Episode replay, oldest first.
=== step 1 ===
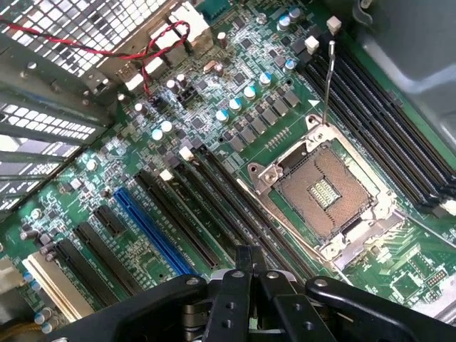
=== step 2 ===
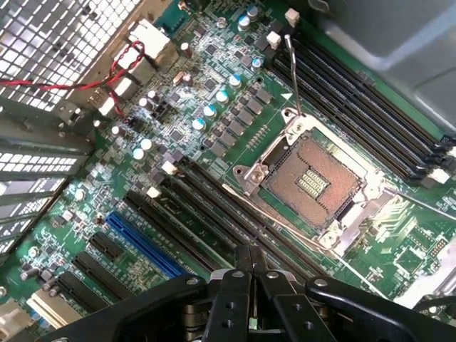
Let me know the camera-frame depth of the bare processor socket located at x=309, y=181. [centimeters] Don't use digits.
Twenty-one centimetres.
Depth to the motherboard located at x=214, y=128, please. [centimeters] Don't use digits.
Twenty-one centimetres.
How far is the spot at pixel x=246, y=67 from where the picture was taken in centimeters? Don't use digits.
Twenty-one centimetres.
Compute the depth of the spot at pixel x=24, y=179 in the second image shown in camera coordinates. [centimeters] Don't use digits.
Seventeen centimetres.
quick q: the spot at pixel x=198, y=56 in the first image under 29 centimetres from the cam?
Yes.
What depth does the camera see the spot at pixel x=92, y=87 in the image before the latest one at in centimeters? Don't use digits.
Nineteen centimetres.
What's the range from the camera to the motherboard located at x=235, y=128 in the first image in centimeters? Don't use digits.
Twenty-one centimetres.
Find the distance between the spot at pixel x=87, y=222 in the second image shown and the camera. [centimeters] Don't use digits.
Twenty-two centimetres.
